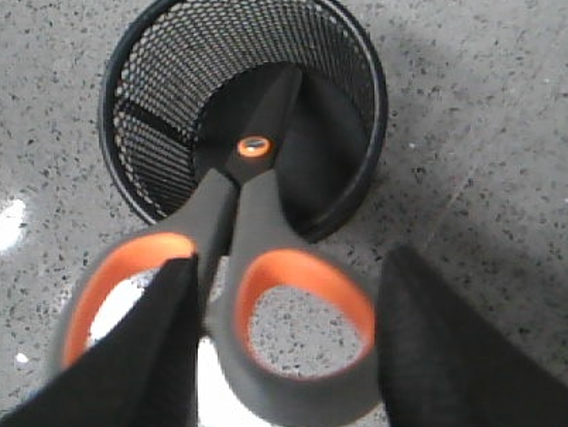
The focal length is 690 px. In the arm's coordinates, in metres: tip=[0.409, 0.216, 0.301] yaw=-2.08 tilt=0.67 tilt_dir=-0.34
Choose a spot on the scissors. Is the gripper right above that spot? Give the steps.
Scissors: at (232, 215)
Going straight down, the gripper lands at: (304, 305)
Gap right in the image: about -0.017 m
Gap up in the image: about 0.019 m
Image right, in the arm's axes = (cos(yaw), sin(yaw)) = (cos(-2.08), sin(-2.08)) = (-0.487, -0.873)
Image up, in the arm's axes = (-sin(yaw), cos(yaw)) = (0.873, -0.487)
Move = gap right * image right + gap up * image up = -0.017 * (-0.487, -0.873) + 0.019 * (0.873, -0.487) = (0.025, 0.006) m
New position = tip + move = (0.409, 0.216) + (0.025, 0.006) = (0.434, 0.222) m
Length of the move = sqrt(0.025^2 + 0.006^2) = 0.026 m
Lined up (within 0.02 m)? 0.026 >= 0.02, so no
